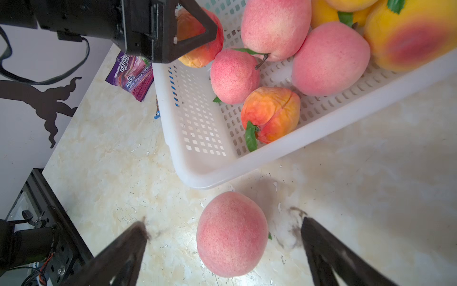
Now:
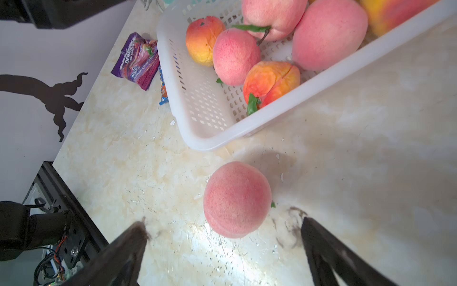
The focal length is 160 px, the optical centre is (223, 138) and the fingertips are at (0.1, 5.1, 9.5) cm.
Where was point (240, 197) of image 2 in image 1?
[235, 239]
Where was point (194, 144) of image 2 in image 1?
[187, 179]
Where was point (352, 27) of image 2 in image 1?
[352, 58]
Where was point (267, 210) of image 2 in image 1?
[264, 248]
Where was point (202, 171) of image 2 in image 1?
[197, 192]
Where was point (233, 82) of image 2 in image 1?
[234, 101]
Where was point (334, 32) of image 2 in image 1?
[333, 62]
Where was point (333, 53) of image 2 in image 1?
[332, 83]
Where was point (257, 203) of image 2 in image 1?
[253, 245]
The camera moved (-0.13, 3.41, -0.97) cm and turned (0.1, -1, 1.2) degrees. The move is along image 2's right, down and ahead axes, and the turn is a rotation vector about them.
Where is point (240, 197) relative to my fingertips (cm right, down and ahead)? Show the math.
Match in image 1: (235, 239)
Lens distortion: small
With the camera's turn undone = (235, 239) rotated by (-0.1, 1, -1.2) degrees = (240, 239)
Shift in y = 239 − 197 = 42 px
Pixels from centre = 239 − 138 = 101 px
Depth = (focal length × move down − pixels from centre × move ahead) / shift = (160 × 3.41 − 101 × (-0.97)) / 42 = (545.6 − (-97.97)) / 42 = 643.57 / 42 = 15.3 cm
Right of the camera ≈ 1.6 cm
Down from the camera ≈ 5.3 cm
Offset = (right, down, depth) − fingertips = (1.6, 5.3, 15.3) − (0.1, 5.1, 9.5) = (1.5, 0.2, 5.8) cm
If I closed now, would that point be between the fingertips? no
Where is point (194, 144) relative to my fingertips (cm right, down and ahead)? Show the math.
Match in image 1: (187, 179)
Lens distortion: small
With the camera's turn undone = (187, 179) rotated by (-0.1, 1, -1.2) degrees = (191, 180)
Shift in y = 180 − 144 = 36 px
Pixels from centre = 180 − 138 = 42 px
Depth = (focal length × move down − pixels from centre × move ahead) / shift = (160 × 3.41 − 42 × (-0.97)) / 36 = (545.6 − (-40.74)) / 36 = 586.34 / 36 = 16.3 cm
Right of the camera = (x − centre x) × depth / focal length = (194 − 223) × 16.3 / 160 = -3.0 cm
Down from the camera = (y − centre y) × depth / focal length = (144 − 138) × 16.3 / 160 = 0.6 cm
Offset = (right, down, depth) − fingertips = (-3.0, 0.6, 16.3) − (0.1, 5.1, 9.5) = (-3.1, -4.5, 6.8) cm
If I closed now, would that point be between the fingertips? no
